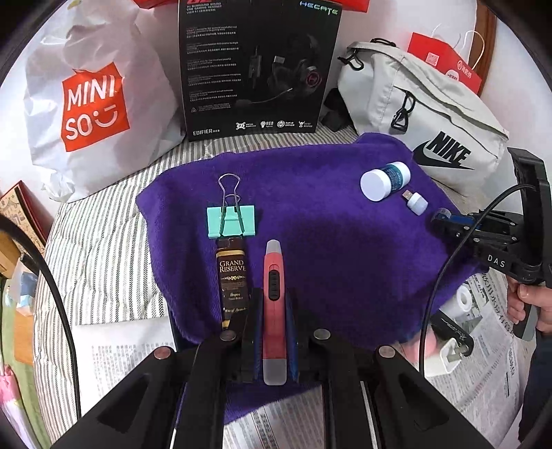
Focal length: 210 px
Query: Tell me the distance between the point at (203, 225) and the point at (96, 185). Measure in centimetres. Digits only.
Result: 17.9
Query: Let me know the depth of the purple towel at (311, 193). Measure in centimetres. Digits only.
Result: 22.5
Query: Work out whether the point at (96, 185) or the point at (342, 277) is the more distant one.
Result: point at (96, 185)
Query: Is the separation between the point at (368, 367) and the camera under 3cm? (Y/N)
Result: N
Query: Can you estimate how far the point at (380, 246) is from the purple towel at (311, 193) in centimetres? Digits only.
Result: 9.2
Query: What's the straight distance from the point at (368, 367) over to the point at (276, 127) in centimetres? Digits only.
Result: 32.8
